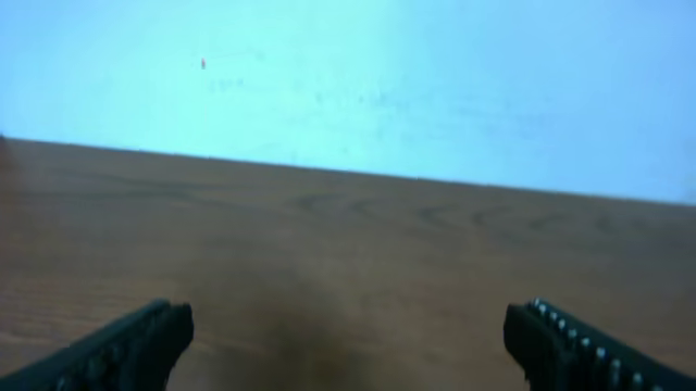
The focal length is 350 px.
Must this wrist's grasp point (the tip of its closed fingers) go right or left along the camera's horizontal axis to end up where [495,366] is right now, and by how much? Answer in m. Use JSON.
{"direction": "right", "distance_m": 0.161}

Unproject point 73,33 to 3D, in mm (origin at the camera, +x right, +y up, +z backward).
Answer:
(-395, 233, -497)

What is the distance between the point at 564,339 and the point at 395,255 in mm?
427

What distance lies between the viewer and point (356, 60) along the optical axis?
0.529 meters

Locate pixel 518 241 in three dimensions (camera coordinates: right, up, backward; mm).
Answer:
(265, -72, -557)

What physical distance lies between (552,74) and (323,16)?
14.36 inches

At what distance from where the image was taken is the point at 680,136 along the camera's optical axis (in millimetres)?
622

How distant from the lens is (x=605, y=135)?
616 mm

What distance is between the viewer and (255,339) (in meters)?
0.376

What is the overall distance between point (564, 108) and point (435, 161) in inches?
8.94

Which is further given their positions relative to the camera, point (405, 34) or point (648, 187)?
point (648, 187)

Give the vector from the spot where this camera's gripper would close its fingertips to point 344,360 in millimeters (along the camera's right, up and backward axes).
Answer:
(-6, -139, -276)

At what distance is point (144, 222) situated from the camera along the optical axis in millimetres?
483

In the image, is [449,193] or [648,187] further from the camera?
[648,187]

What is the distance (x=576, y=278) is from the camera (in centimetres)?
51.3

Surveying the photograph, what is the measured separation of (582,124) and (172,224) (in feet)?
2.217

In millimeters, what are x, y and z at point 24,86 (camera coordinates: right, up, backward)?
(-504, 170, -540)

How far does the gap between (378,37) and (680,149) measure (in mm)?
594

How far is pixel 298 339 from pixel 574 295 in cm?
38.3

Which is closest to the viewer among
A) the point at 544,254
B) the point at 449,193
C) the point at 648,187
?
the point at 544,254

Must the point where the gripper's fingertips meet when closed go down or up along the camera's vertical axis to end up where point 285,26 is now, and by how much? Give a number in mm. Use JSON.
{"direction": "up", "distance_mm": 275}

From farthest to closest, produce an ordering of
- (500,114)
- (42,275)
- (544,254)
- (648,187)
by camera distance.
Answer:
(648,187), (500,114), (544,254), (42,275)

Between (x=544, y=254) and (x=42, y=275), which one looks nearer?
(x=42, y=275)

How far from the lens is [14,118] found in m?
0.570

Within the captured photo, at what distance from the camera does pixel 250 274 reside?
0.441 metres

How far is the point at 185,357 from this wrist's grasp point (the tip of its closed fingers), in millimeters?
330

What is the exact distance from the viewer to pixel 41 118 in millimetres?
572
